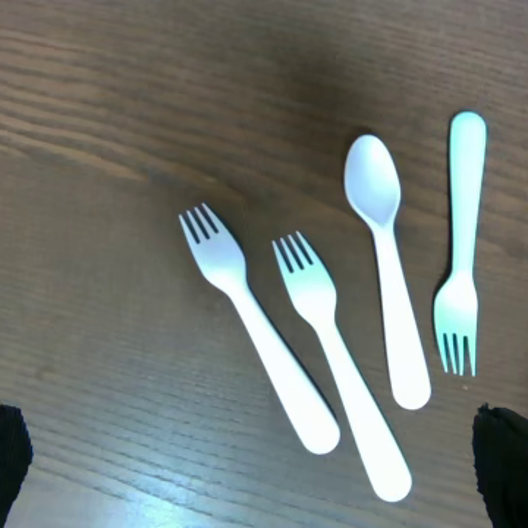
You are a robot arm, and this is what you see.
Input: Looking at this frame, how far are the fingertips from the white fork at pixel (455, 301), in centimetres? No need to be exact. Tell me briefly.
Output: Something like 22 cm.
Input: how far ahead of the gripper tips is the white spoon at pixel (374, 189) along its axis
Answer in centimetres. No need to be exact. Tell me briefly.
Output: 21 cm along the approach axis.
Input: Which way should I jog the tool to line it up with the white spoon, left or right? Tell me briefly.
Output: Easy: right.
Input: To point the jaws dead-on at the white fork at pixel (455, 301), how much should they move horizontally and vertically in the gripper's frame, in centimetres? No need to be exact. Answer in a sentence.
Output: The gripper should go 12 cm to the right and 7 cm down.
